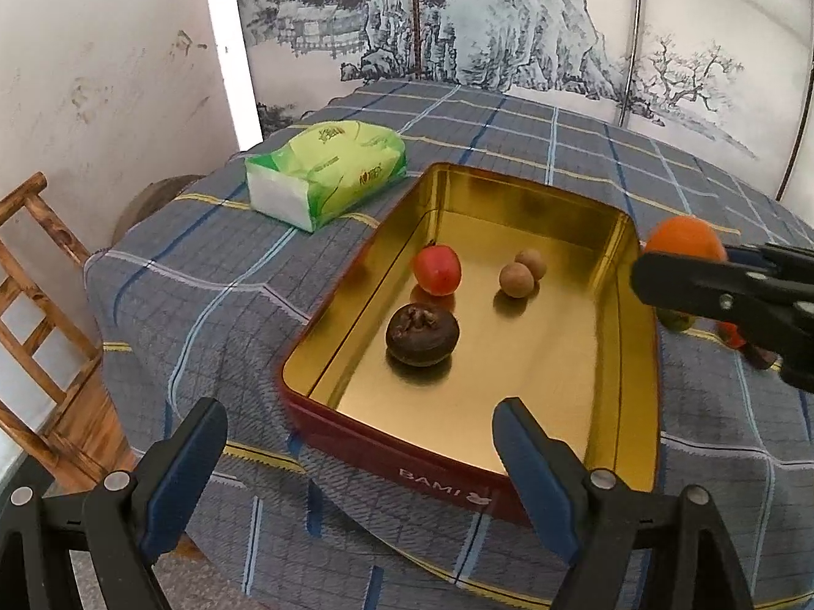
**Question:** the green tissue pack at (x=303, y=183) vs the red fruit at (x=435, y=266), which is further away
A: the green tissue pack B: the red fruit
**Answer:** A

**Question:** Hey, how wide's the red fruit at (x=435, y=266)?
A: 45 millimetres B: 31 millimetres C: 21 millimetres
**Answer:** B

